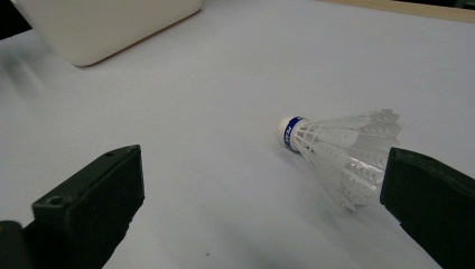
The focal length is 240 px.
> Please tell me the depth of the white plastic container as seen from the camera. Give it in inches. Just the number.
12.3
